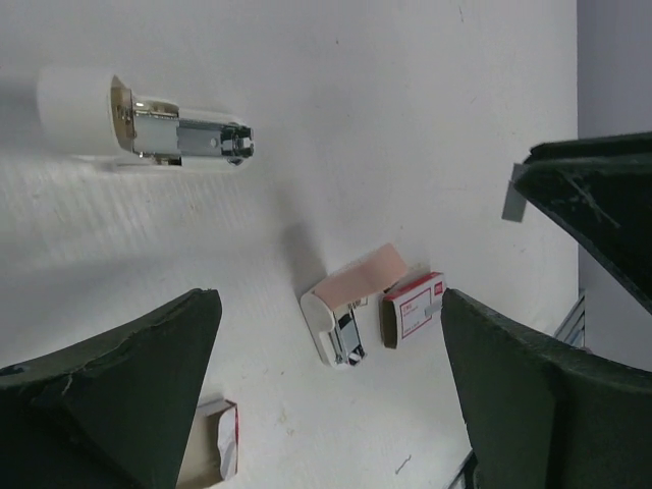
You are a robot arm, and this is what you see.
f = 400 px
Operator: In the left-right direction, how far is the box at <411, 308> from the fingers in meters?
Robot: 0.061 metres to the right
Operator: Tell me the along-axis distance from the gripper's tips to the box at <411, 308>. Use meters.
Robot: 0.072 metres
